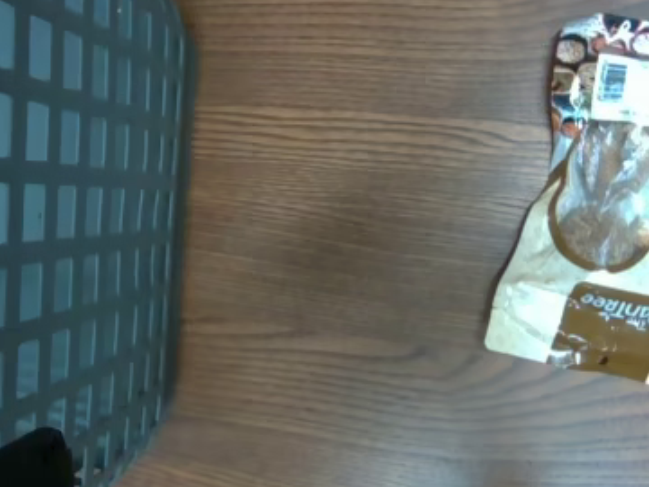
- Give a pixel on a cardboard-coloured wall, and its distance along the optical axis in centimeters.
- not found
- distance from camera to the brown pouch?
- about 35.0 centimeters
